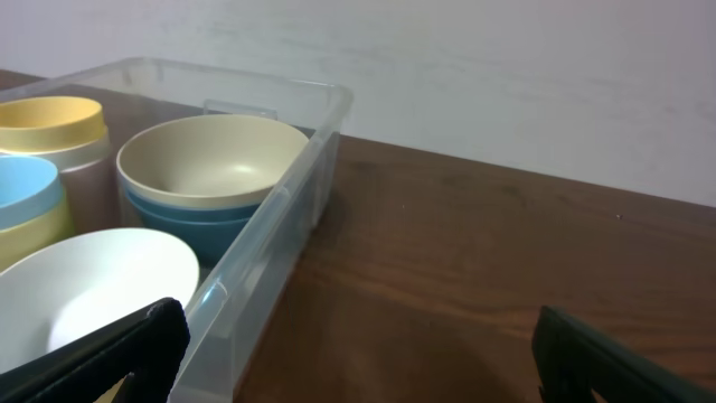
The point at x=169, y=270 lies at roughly 25.9 cm from the camera.
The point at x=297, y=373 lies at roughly 26.3 cm from the camera.
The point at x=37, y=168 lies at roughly 26.0 cm from the camera.
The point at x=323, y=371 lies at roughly 26.6 cm from the camera.
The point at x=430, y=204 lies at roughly 47.5 cm from the camera.
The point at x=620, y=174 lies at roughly 54.9 cm from the camera.
